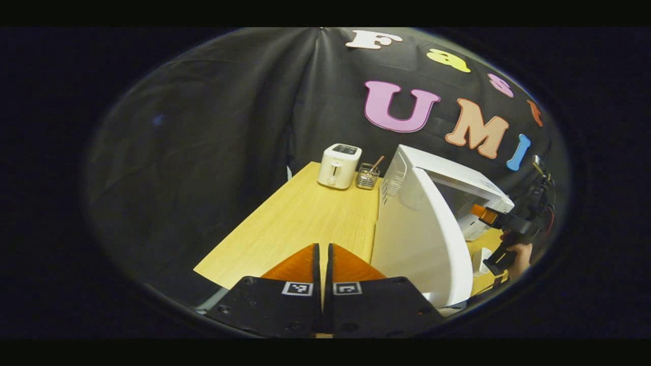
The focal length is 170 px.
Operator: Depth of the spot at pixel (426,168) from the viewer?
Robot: 31 centimetres
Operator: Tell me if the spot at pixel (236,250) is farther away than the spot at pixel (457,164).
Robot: No
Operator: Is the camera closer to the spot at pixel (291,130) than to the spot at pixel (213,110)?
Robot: No
